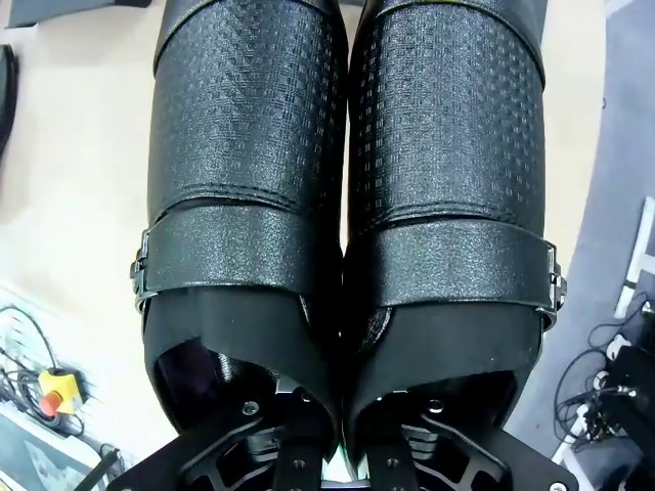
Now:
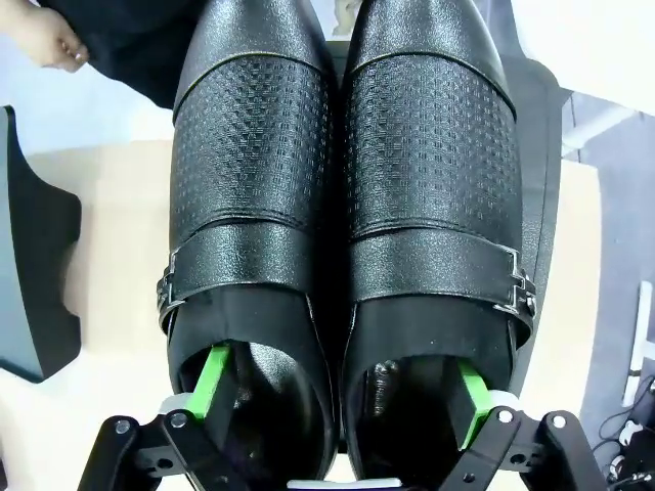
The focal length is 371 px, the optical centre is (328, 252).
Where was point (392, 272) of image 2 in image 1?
moved
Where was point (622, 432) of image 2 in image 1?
[610, 345]
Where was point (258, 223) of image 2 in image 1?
moved
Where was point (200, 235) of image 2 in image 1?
moved
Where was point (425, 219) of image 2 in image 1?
moved
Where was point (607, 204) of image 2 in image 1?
[622, 114]
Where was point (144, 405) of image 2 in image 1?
hidden
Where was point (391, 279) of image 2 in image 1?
moved
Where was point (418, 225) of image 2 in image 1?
moved
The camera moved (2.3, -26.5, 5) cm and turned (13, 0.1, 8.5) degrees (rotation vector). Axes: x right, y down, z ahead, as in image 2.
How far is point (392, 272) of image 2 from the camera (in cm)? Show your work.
In image 1: it moved, so can't triangulate
Depth ≈ 10.4 cm
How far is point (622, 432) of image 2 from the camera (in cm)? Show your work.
In image 1: (610, 345)
Lens distortion: too large to triangulate
Depth ≈ 101.9 cm
